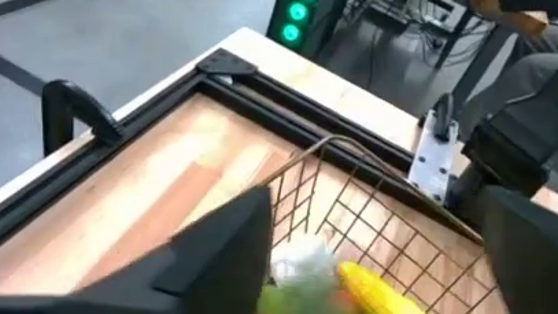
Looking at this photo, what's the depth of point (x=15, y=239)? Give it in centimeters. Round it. Close to 39 cm.
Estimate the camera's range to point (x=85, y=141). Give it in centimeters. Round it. Roughly 45 cm.
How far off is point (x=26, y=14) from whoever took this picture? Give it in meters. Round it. About 1.96 m.
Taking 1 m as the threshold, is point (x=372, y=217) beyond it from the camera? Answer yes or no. no
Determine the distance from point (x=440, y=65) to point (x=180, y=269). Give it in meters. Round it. roughly 2.60 m
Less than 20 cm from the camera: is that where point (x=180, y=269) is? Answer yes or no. yes
